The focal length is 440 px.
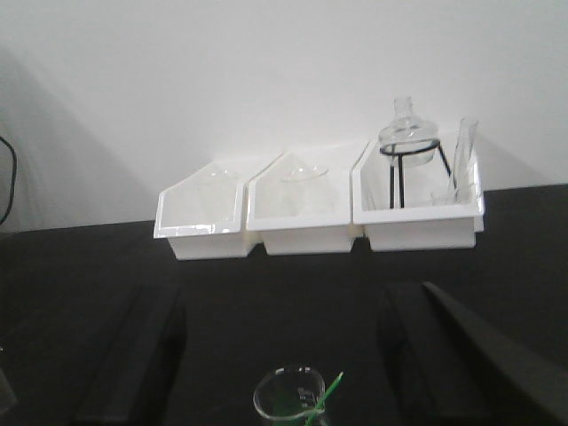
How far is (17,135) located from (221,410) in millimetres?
896

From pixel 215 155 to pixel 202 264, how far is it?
0.265 meters

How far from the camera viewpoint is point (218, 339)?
48.2 cm

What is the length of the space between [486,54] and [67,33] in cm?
76.9

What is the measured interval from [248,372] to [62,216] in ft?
2.664

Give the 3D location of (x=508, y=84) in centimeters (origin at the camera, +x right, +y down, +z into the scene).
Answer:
(33.6, -17.1, 66.1)

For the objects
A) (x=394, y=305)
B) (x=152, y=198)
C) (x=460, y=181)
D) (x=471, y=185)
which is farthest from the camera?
(x=152, y=198)

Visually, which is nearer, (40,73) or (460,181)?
(460,181)

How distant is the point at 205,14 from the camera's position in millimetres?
772

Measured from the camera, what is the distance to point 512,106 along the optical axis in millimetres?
670

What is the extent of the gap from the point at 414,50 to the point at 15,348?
69.9 cm

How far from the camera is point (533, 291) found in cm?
44.0

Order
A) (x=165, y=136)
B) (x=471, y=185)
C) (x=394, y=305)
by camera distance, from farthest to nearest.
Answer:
(x=165, y=136)
(x=471, y=185)
(x=394, y=305)

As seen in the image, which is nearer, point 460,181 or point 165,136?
point 460,181

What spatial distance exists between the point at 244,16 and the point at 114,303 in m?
0.507

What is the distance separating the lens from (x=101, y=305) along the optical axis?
2.048ft

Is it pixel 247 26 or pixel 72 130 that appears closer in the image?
pixel 247 26

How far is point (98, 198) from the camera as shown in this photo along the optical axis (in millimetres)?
998

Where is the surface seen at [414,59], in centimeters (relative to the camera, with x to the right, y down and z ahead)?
(20.5, -21.9, 69.0)

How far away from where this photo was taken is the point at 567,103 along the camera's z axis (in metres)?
0.645

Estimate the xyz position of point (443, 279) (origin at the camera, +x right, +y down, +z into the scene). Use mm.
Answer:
(179, 90, 496)

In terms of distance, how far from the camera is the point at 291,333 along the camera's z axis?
46.3 centimetres

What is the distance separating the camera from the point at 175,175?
91.1cm
